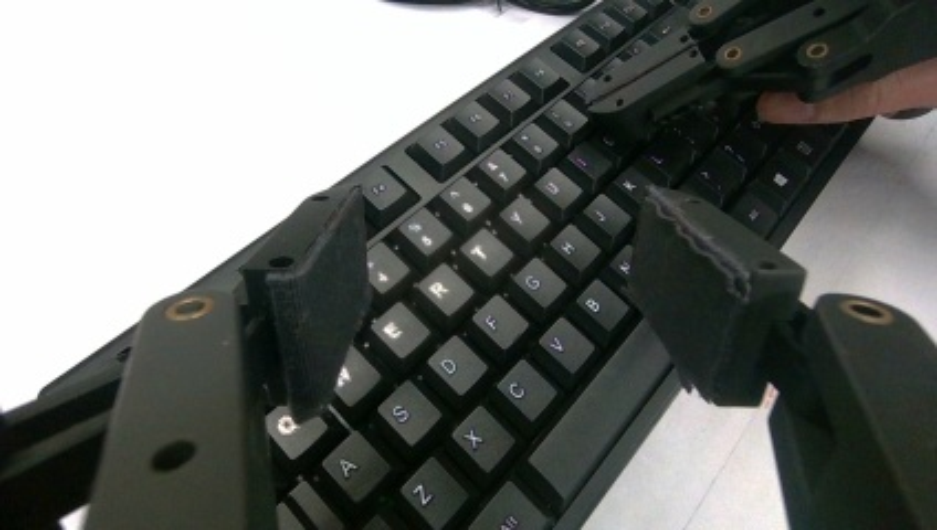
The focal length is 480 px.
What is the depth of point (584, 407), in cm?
14.0
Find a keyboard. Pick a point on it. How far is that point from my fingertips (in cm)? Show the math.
Where the fingertips would meet: pixel (489, 244), depth ~ 10.8 cm
Keyboard: pixel (509, 385), depth ~ 13.8 cm
Ahead = object depth - fingertip depth = 13.8 - 10.8 = 3.0 cm
Right of the fingertips ~ 0.7 cm
Down from the fingertips ~ 3.9 cm
Straight-line distance = sqrt(ahead**2 + right**2 + down**2) = sqrt(3.0**2 + 0.7**2 + 3.9**2) = 5.0 cm
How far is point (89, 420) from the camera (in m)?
0.07
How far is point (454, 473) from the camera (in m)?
0.13
